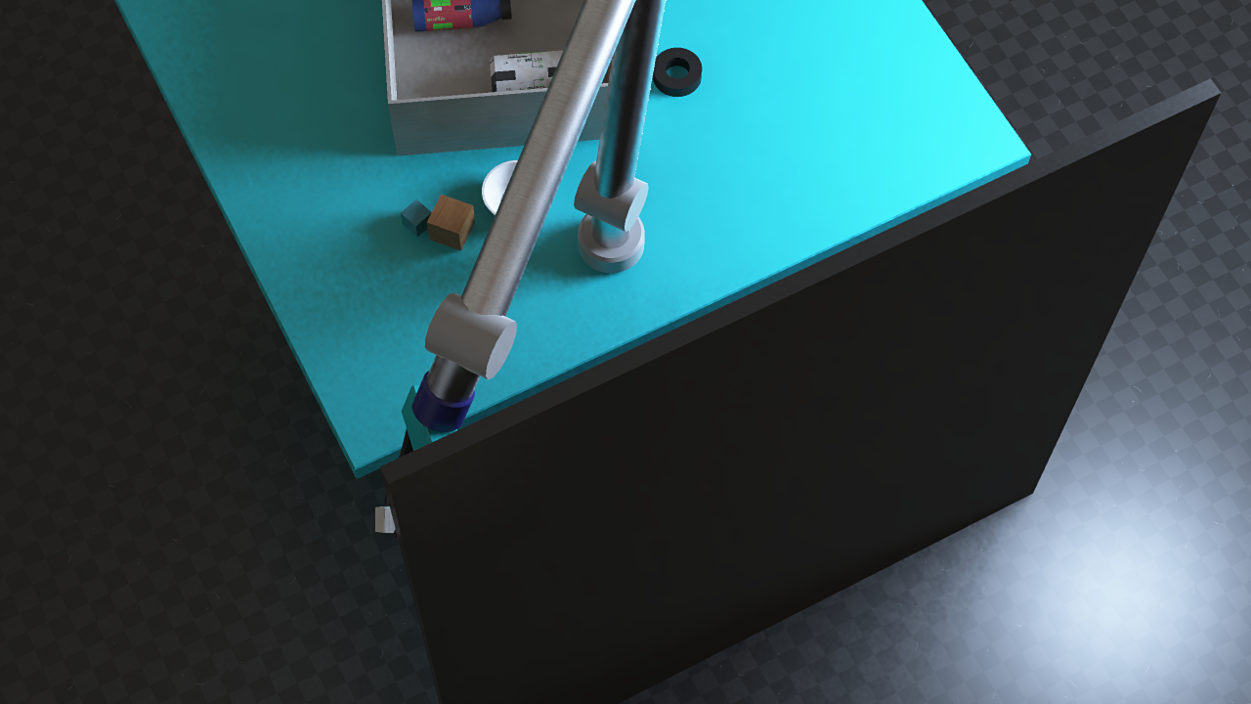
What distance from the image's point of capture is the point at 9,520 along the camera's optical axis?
315.1 cm

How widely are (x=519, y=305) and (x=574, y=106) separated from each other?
54.5 cm

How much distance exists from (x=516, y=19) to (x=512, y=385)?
527 millimetres

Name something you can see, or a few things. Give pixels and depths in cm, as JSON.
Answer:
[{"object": "cube", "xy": [451, 222], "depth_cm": 255.7}]

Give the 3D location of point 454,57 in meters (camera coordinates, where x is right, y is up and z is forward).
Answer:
(-0.220, 0.380, 2.712)

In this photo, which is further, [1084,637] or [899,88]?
[1084,637]

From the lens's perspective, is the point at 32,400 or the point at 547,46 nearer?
the point at 547,46

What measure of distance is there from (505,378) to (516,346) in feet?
0.147

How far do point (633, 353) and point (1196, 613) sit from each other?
1385 millimetres

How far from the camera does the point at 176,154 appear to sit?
11.275ft

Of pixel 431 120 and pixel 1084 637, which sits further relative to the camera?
pixel 1084 637

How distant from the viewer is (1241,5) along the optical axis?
358.0cm

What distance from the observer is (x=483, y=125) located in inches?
102.57

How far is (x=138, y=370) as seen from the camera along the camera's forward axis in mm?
3263

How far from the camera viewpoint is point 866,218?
261.2 centimetres

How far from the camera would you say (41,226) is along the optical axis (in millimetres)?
3375

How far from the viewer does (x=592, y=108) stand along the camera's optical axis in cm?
259.4

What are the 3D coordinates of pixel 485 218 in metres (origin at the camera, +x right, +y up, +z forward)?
(-0.174, 0.166, 2.609)
